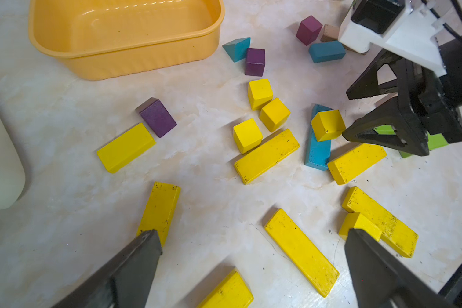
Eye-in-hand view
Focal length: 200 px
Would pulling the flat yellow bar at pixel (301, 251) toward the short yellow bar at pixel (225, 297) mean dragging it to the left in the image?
yes

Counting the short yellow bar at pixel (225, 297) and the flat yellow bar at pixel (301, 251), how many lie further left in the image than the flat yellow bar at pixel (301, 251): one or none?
one

